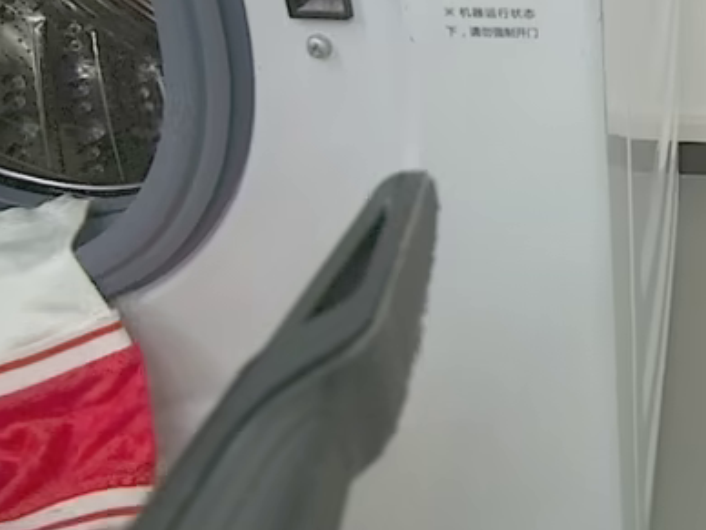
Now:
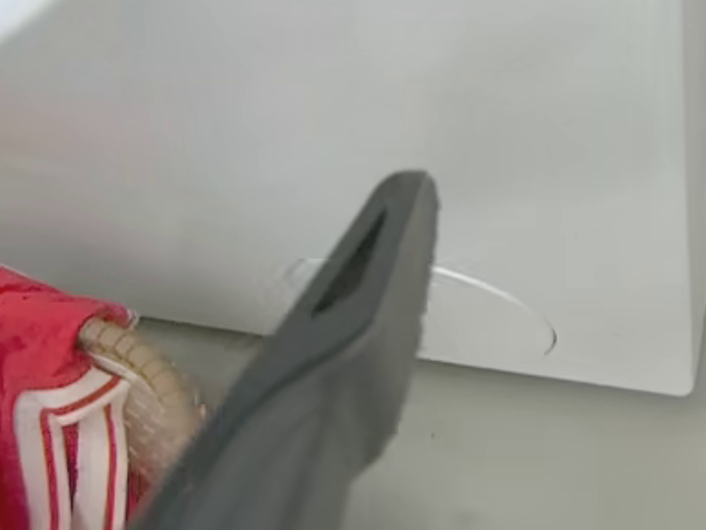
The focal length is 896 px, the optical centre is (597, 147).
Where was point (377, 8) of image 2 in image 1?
[449, 433]
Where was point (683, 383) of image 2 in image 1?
out of view
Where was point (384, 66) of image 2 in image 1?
[445, 464]
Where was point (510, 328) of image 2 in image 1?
out of view
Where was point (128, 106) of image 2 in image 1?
hidden
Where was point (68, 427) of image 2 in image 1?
out of view
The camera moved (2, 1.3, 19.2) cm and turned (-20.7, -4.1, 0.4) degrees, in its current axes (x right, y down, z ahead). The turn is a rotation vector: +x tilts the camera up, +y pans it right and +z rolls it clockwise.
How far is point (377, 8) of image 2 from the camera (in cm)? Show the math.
Same point in image 1: (449, 433)
Lens distortion: small
Without the rotation = (449, 433) rotated by (20.7, 4.1, -0.4) degrees = (521, 100)
Shift in x = 521 - 377 = 144 px
Pixels from centre = 521 - 597 = -76 px
Depth = (focal length · move right - pixels from centre · move ahead) / shift = (896 · 2 - (-76) · 19.2) / 144 = (1792 - (-1459.2)) / 144 = 3251.2 / 144 = 22.6 cm
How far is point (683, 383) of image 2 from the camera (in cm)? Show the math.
Same point in image 1: out of view, so can't triangulate
Estimated depth ≈ 40.2 cm
